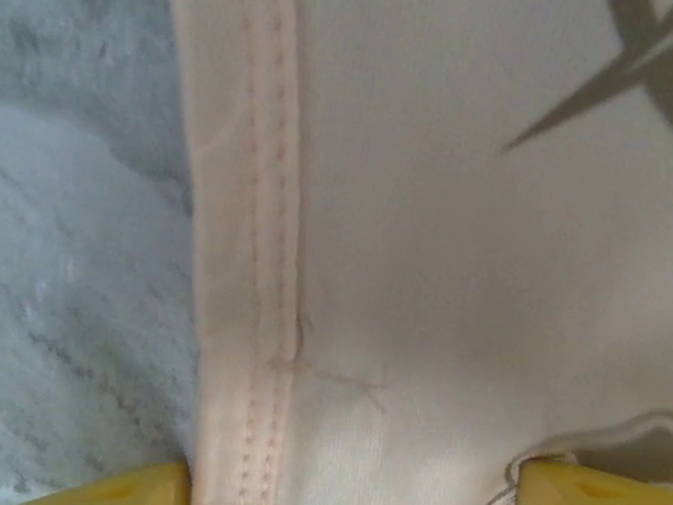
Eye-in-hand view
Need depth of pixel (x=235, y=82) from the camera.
6.6 cm.
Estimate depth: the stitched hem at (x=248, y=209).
7.2 cm.
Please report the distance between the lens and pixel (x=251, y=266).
7.5 cm.
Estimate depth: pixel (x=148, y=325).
8.0 cm.
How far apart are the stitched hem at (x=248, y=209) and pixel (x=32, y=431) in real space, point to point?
5.0 cm.
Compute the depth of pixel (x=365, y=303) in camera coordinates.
7.7 cm.
